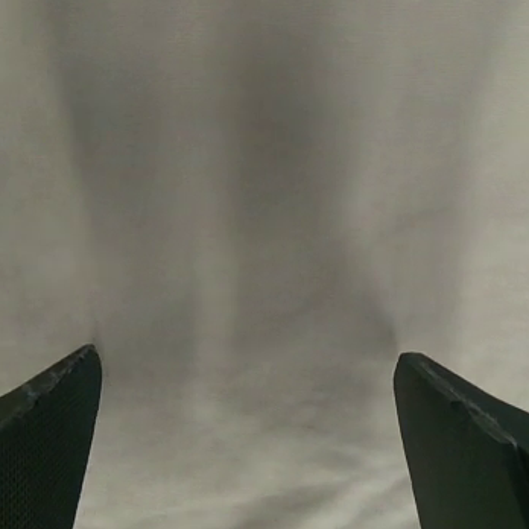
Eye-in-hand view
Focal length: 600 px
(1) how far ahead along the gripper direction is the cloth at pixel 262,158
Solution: approx. 3.3 cm
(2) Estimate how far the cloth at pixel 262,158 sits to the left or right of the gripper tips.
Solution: 0.3 cm to the right
